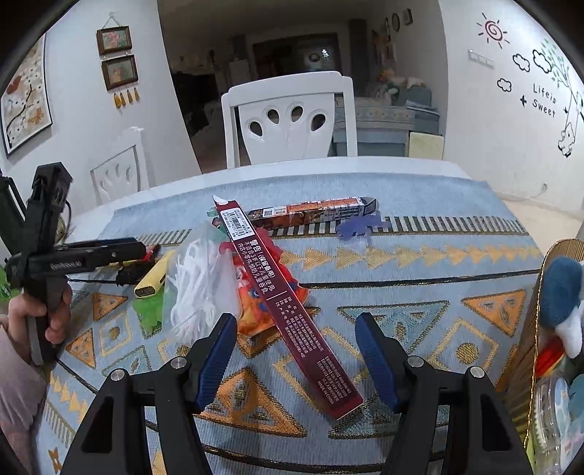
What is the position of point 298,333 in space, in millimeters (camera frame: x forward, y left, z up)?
(115, -2, -39)

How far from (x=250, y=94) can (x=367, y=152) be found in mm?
1445

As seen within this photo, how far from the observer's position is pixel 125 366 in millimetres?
137

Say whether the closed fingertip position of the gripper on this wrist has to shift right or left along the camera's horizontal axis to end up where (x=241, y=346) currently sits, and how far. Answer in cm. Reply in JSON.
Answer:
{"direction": "left", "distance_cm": 3.8}

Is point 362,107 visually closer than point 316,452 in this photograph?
No

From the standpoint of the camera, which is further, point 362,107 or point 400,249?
point 362,107

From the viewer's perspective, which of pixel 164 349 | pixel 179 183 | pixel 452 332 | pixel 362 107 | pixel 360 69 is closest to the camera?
pixel 452 332

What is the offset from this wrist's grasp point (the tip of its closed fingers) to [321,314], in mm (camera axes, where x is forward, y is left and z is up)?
(26, -18, -3)

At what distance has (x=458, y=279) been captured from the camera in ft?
0.503

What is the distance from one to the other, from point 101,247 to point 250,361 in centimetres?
17.7

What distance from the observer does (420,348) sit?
12.3 cm

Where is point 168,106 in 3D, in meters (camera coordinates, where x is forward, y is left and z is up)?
(1.052, 0.828, 1.003)

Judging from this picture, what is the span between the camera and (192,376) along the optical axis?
69mm

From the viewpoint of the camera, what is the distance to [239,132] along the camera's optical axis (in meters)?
0.590

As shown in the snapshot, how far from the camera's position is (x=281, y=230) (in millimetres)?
230

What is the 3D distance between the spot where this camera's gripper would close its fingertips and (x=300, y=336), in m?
0.016

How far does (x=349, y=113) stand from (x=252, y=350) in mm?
571

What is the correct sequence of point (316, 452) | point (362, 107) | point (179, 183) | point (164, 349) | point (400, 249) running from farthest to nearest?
1. point (362, 107)
2. point (179, 183)
3. point (400, 249)
4. point (164, 349)
5. point (316, 452)

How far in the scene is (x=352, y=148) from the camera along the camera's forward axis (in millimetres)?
516

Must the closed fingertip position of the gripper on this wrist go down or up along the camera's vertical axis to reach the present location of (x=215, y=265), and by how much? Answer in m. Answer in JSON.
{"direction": "up", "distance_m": 0.032}

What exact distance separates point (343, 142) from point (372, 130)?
0.268 m

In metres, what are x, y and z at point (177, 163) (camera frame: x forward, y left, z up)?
(1.274, 0.789, 0.647)

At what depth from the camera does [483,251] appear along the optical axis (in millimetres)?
167

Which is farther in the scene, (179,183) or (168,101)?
(168,101)

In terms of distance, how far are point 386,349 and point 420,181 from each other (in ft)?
0.896

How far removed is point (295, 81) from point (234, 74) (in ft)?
15.674

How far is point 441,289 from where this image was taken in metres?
0.151
